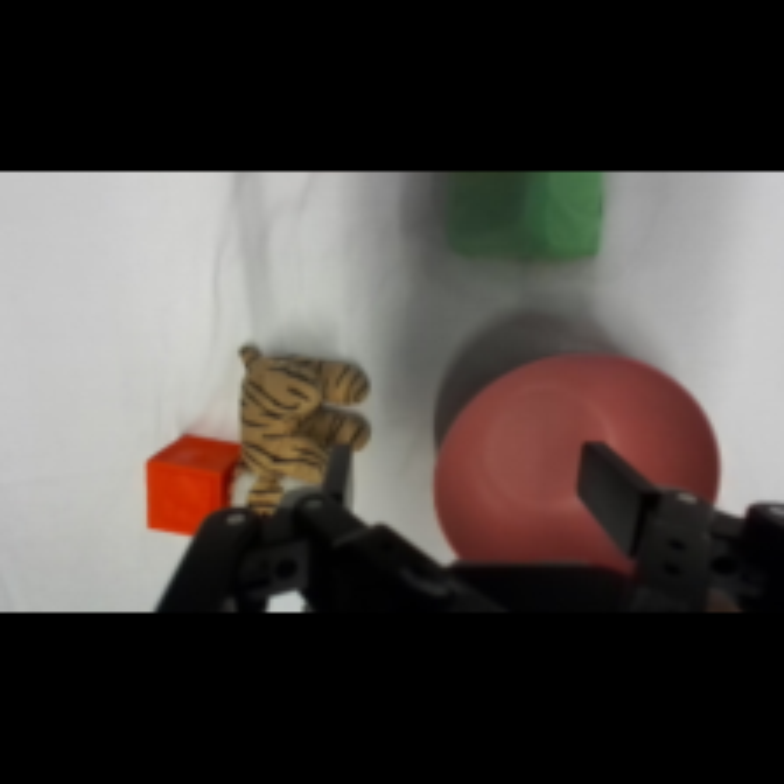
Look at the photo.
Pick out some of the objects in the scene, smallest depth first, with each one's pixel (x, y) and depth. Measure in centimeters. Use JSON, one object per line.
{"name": "green block", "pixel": [495, 215], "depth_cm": 25.7}
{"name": "tiger plush toy", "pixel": [288, 428], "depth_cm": 28.2}
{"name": "red cube", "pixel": [190, 481], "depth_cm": 30.9}
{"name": "pink bowl", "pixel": [505, 481], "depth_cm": 33.6}

